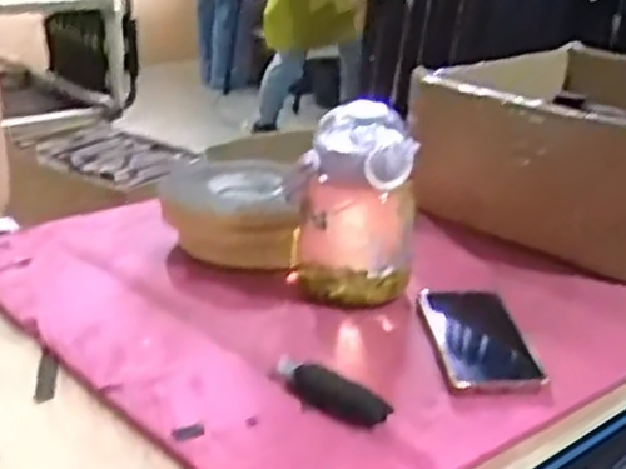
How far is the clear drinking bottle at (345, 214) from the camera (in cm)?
83.6
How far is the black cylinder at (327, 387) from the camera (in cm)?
67.8
